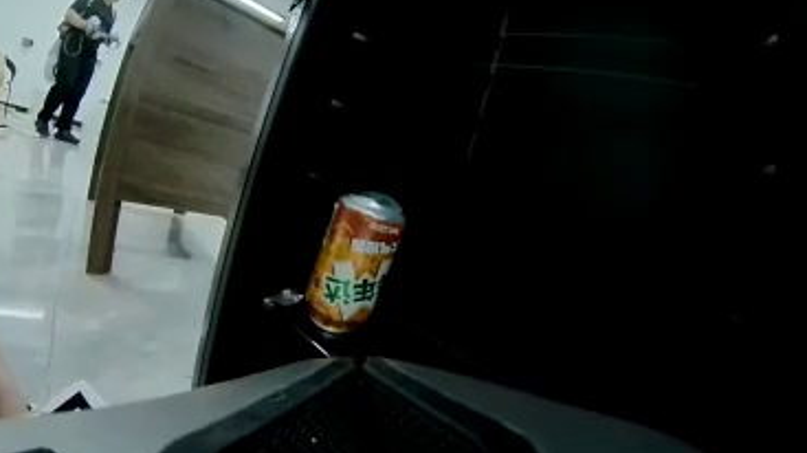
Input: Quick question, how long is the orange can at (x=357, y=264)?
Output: 0.126 m.
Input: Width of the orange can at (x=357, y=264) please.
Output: 0.058 m.
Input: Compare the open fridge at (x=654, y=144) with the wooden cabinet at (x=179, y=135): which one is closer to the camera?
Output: The open fridge.
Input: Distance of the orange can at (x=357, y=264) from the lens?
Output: 0.257 m.
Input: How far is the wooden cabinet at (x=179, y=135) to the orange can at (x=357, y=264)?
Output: 0.728 m.
